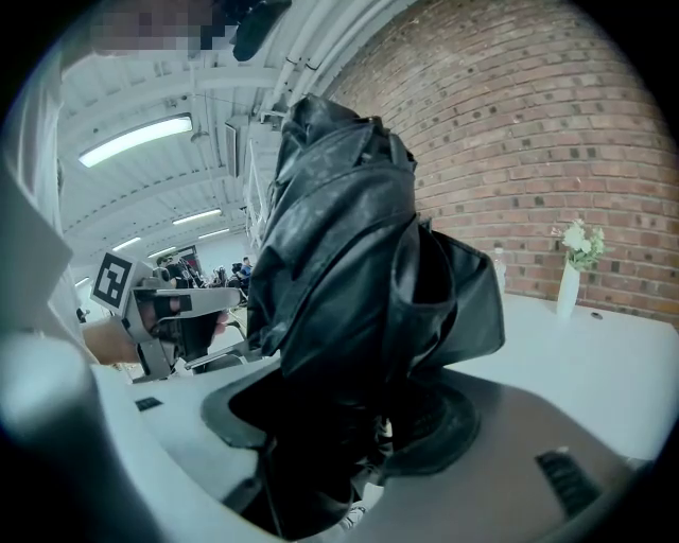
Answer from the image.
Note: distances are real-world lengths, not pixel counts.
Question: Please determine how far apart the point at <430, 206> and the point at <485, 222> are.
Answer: around 28.9 cm

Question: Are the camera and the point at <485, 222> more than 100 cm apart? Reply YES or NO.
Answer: NO

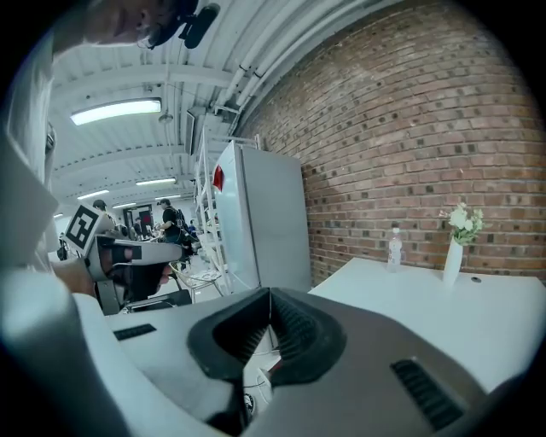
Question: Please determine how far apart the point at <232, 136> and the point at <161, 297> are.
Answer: around 231.4 cm

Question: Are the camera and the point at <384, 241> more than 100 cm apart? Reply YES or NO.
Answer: NO

